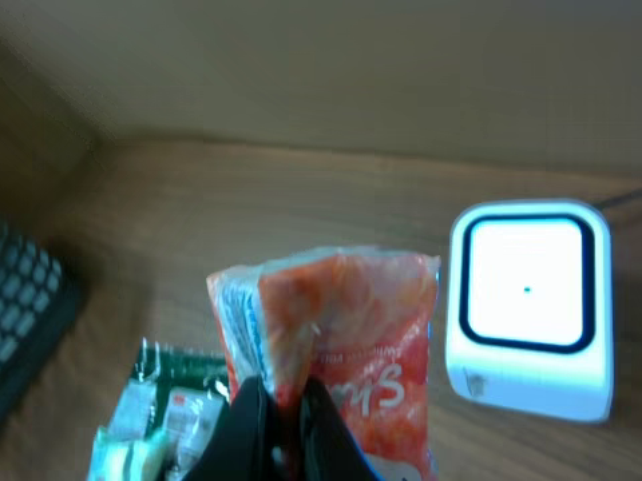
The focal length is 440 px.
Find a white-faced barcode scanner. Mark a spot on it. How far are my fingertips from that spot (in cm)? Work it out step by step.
Where the fingertips would meet: pixel (283, 398), depth ≈ 9.5 cm
White-faced barcode scanner: pixel (531, 289), depth ≈ 26.2 cm
Ahead = object depth − fingertip depth = 26.2 − 9.5 = 16.7 cm
Right of the fingertips ≈ 15.1 cm
Down from the fingertips ≈ -0.4 cm
Total distance = √(ahead² + right² + down²) = √(16.7² + 15.1² + (-0.4)²) = 22.5 cm
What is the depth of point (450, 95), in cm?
37.1
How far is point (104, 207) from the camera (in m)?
0.698
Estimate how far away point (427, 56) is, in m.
0.347
